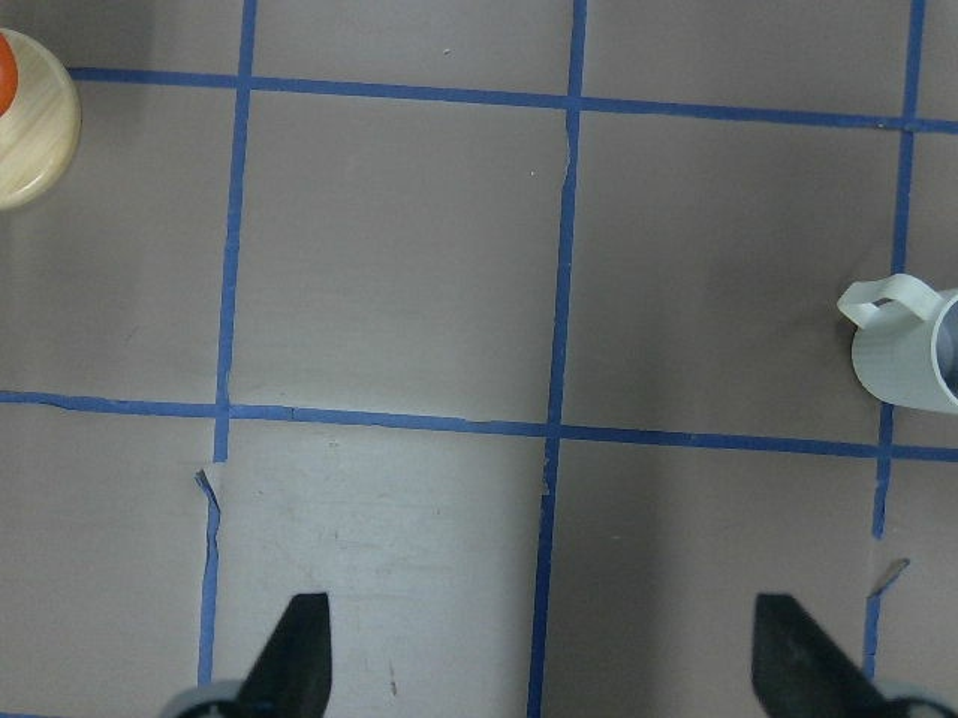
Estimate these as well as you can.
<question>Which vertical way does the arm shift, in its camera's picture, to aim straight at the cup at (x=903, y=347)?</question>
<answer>Needs to go up.</answer>
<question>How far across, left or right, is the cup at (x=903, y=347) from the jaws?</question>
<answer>Best guess: 24.9 cm to the right.</answer>
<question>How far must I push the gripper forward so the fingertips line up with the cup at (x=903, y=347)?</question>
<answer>Roughly 27.4 cm ahead of the tips.</answer>
